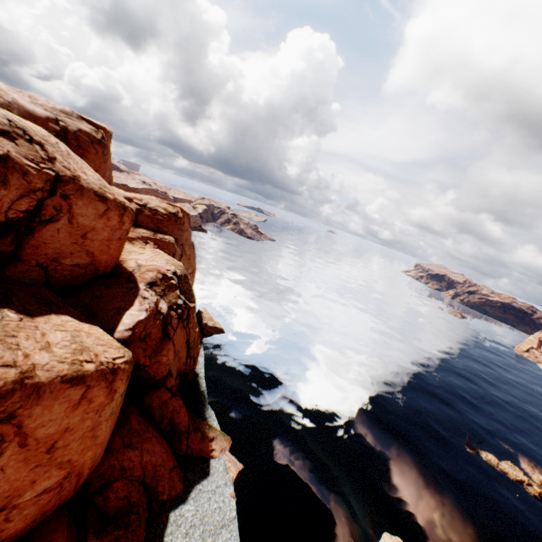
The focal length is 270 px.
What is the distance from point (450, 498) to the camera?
33.2 meters

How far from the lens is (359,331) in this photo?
7400 cm

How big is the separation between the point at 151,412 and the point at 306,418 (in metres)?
21.7

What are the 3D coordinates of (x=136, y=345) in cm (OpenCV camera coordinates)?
(-1151, 643, 2323)

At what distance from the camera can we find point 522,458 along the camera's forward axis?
148ft

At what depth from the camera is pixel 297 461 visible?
31.2 metres

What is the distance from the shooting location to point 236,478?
89.7 feet

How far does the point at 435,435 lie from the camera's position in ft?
143

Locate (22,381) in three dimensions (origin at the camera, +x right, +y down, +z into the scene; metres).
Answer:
(-12.40, 5.52, 13.52)

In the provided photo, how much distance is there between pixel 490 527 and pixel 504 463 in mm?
14496

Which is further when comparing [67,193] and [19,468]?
[67,193]

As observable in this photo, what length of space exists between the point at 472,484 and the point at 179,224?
58.3 meters

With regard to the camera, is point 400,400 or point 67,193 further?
point 400,400

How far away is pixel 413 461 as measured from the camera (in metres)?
37.0

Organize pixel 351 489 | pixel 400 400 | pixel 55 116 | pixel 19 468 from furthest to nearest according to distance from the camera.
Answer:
pixel 400 400 > pixel 351 489 > pixel 55 116 > pixel 19 468

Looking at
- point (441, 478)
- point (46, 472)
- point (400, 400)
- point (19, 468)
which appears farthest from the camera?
point (400, 400)

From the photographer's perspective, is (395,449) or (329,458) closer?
(329,458)

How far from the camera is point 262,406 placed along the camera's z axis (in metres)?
37.5

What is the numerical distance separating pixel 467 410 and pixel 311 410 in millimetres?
36564

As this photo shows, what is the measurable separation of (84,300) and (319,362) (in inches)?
1640

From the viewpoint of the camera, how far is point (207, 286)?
6956 centimetres

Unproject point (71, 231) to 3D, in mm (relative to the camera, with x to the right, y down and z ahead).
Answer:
(-16800, -3317, 22828)

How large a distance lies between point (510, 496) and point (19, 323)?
58.1m
